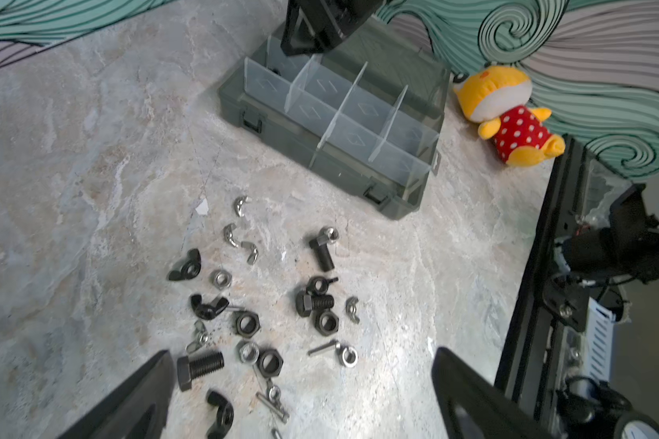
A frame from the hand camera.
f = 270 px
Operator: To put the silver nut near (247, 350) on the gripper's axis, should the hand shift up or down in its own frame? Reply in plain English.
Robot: It's down in the gripper's frame.
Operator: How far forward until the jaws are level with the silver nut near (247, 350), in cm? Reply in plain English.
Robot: 12.1 cm or so.
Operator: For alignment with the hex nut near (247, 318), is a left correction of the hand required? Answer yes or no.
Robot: yes
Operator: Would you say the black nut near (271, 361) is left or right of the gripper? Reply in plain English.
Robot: I'd say left.
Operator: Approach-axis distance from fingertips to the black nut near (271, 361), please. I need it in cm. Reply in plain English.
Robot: 11.6 cm or so.
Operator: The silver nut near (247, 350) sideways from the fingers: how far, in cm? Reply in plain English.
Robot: 5.9 cm left or so.
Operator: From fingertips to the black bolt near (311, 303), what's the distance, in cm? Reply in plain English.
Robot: 20.0 cm from the fingertips.
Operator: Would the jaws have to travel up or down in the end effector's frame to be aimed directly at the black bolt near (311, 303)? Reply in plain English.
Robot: It's down in the gripper's frame.
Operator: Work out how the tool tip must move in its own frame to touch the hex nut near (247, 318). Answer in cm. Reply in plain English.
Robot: Shift 6.2 cm left, 14.4 cm down and 14.3 cm forward.
